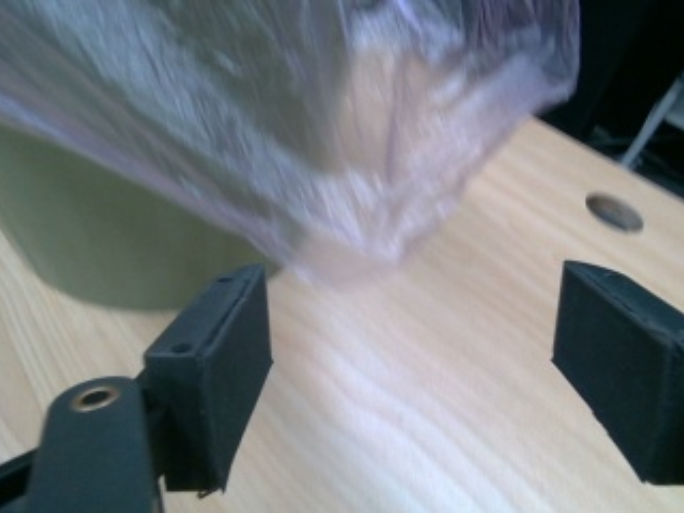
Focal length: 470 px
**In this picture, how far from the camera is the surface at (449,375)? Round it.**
Around 24 centimetres.

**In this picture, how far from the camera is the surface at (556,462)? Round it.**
Around 21 centimetres.

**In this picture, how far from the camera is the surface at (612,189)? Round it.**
Around 40 centimetres.

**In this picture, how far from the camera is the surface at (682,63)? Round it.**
Around 153 centimetres.

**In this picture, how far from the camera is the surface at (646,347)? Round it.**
Around 7 centimetres.

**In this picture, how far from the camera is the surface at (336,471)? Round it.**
Around 19 centimetres.

